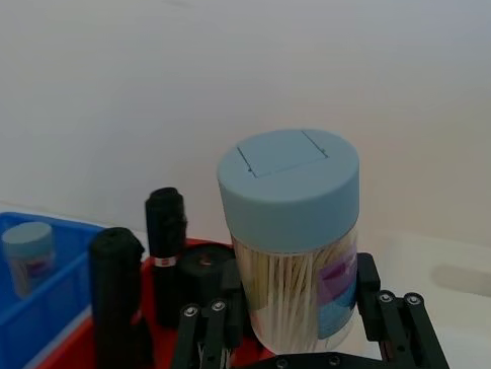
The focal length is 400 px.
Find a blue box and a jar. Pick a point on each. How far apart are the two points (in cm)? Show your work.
Blue box: at (9, 326), depth ≈ 36.3 cm
Jar: at (288, 181), depth ≈ 12.2 cm
Difference in the image plane ≈ 30.0 cm
Depth difference = 36.3 - 12.2 = 24.1 cm
Total distance = √(difference in the image plane² + depth difference²) = √(30.0² + 24.1²) = 38.5 cm
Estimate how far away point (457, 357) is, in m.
0.421
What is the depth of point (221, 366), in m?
0.121
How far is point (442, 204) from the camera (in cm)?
50.2
